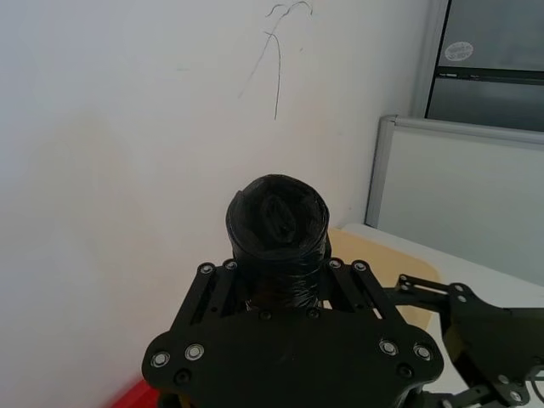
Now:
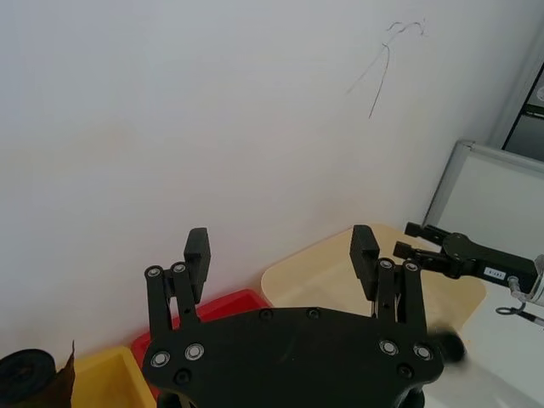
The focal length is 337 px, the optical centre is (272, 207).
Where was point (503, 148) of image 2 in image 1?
[426, 116]
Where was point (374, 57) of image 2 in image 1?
[260, 49]
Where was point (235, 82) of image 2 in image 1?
[69, 120]
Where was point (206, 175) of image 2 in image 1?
[69, 247]
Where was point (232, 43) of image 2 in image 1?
[43, 70]
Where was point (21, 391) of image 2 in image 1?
out of view
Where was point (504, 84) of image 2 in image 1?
[412, 51]
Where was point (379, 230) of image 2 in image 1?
hidden
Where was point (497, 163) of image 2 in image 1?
[424, 134]
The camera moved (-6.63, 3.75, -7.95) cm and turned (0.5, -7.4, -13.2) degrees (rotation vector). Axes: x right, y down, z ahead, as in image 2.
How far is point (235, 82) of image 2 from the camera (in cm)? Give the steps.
In image 1: (69, 120)
Lens distortion: small
Without the rotation = (69, 120) rotated by (-0.5, 7.4, 13.2) degrees = (147, 92)
Disparity in x = 147 - 235 = -88 px
Pixels from centre = 147 - 272 = -125 px
Depth = (focal length · move right - pixels from centre · move ahead) / disparity = (337 · (-6.63) - (-125) · (-7.95)) / (-88) = (-2234.31 - 993.75) / (-88) = -3228.06 / (-88) = 36.7 cm
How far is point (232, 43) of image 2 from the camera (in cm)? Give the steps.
In image 1: (43, 70)
Lens distortion: small
Without the rotation = (43, 70) rotated by (-0.5, 7.4, 13.2) degrees = (135, 42)
Disparity in x = 135 - 232 = -97 px
Pixels from centre = 135 - 272 = -137 px
Depth = (focal length · move right - pixels from centre · move ahead) / disparity = (337 · (-6.63) - (-137) · (-7.95)) / (-97) = (-2234.31 - 1089.15) / (-97) = -3323.46 / (-97) = 34.3 cm
